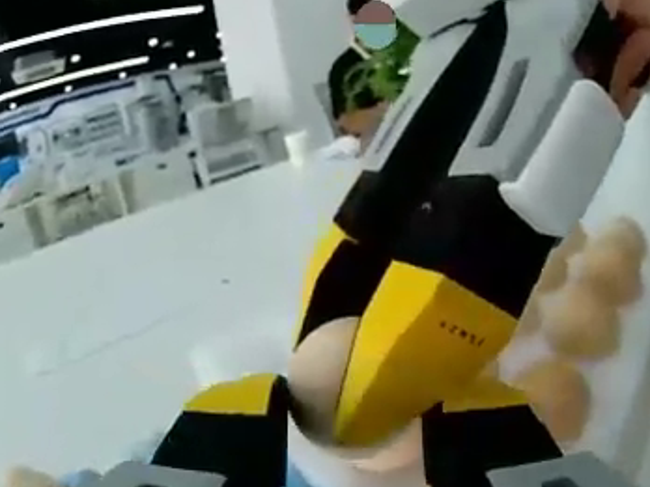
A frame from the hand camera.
Q: The surface at (363, 77): more than 100 centimetres from the lens or not? Reply YES or NO.
A: NO
Q: Which sits closer to the camera, the surface at (540, 90) or the egg at (316, 379), in this frame?
A: the surface at (540, 90)
Q: In this image, is the surface at (187, 189) over 200 centimetres away from the camera? Reply YES or NO.
A: YES
